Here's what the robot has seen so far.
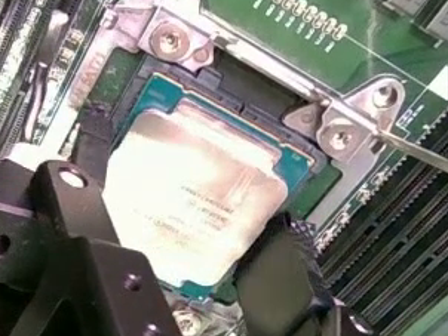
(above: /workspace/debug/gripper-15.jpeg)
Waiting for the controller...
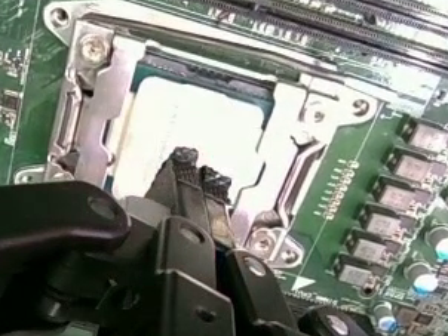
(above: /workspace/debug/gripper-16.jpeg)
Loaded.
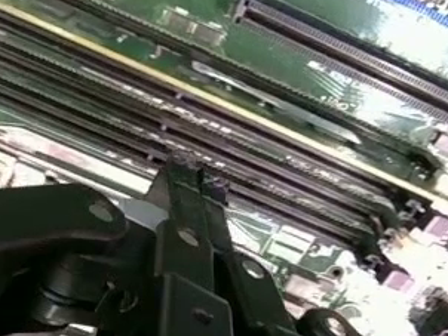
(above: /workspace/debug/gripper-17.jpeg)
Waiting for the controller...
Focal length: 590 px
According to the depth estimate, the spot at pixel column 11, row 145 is 17.3 cm from the camera.
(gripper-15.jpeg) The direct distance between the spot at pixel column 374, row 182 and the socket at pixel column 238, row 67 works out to 4.8 cm.
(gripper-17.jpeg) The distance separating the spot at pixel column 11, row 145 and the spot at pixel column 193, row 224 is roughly 7.8 cm.
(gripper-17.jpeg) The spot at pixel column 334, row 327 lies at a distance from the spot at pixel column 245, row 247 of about 7.5 cm.
